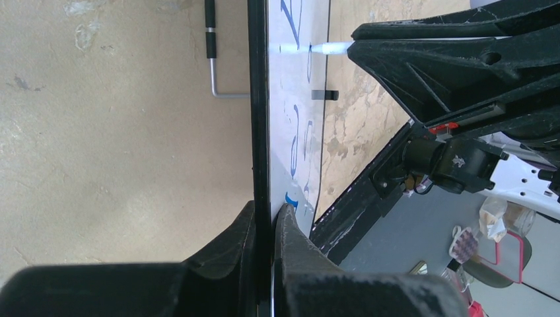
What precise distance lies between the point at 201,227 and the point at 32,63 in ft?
0.76

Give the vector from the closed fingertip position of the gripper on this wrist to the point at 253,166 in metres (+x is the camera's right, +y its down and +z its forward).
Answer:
(-0.003, -0.022, -0.043)

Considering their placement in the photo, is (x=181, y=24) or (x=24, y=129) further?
(x=181, y=24)

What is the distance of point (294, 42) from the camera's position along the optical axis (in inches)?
5.85

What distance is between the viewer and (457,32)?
0.17 m

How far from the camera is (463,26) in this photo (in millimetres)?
171

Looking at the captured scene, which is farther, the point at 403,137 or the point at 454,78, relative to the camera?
the point at 403,137

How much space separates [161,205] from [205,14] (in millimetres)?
212

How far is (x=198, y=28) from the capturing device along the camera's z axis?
0.953 feet

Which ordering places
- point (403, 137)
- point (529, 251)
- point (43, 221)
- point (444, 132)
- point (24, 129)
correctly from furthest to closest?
point (529, 251) → point (403, 137) → point (43, 221) → point (24, 129) → point (444, 132)

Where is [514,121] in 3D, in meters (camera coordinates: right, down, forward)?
(0.144, -0.025, 0.175)

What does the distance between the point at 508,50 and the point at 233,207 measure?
1.035ft

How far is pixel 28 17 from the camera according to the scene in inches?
8.76

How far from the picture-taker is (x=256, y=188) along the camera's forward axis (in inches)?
4.20

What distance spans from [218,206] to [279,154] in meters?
0.26

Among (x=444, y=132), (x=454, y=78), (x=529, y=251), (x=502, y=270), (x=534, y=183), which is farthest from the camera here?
(x=529, y=251)

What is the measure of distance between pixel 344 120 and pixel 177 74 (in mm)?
254

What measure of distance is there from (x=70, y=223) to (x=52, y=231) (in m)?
0.02

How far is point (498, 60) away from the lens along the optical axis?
157 millimetres

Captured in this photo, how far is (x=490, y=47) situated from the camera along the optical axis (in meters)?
0.16

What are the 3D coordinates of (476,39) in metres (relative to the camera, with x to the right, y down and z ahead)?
(0.113, -0.072, 0.166)

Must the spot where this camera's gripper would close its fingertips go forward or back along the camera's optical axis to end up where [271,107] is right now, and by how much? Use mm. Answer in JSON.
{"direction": "back", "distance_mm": 48}

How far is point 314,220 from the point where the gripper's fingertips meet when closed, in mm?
320

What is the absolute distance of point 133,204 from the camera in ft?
0.99

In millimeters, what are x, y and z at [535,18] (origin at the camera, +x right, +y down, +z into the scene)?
(141, -80, 158)

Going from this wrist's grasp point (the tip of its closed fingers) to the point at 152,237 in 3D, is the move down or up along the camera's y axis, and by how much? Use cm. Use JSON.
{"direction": "down", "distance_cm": 6.4}

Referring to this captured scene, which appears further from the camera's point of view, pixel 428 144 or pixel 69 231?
pixel 428 144
